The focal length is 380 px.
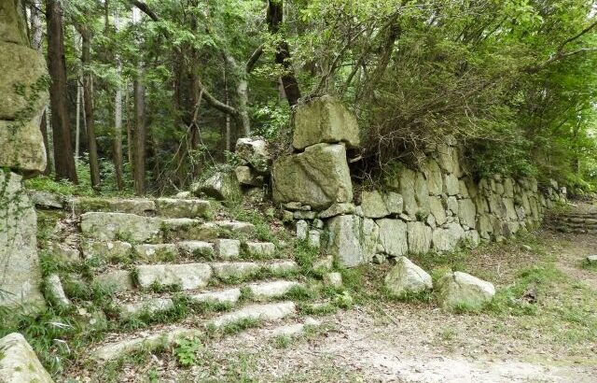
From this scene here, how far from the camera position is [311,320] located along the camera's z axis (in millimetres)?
4582

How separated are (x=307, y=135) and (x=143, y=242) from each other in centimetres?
329

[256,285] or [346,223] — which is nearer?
[256,285]

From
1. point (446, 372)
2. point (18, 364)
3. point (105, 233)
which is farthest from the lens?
point (105, 233)

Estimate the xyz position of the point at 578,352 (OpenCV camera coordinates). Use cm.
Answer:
(305, 175, 410)

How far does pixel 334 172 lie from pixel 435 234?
140 inches

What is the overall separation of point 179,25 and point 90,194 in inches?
208

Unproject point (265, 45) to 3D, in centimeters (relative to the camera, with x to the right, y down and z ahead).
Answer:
(-63, -278, 718)

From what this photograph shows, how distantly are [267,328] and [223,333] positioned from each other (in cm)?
58

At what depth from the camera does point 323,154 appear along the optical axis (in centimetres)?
639

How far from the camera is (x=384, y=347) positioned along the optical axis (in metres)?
4.16

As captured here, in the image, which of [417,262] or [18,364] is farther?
[417,262]

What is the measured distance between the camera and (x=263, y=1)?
32.4 feet

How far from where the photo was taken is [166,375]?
3014mm

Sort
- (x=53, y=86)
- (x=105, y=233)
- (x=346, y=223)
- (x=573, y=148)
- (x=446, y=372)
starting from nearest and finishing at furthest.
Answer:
(x=446, y=372), (x=105, y=233), (x=346, y=223), (x=53, y=86), (x=573, y=148)

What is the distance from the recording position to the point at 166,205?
5422 mm

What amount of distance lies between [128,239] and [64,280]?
1.04 m

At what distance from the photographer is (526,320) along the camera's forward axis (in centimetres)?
505

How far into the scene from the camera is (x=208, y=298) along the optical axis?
4.16 meters

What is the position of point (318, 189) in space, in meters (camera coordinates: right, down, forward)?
(0.34, -0.04, 6.48)

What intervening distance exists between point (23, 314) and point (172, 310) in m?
1.24

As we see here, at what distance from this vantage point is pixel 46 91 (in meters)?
3.54
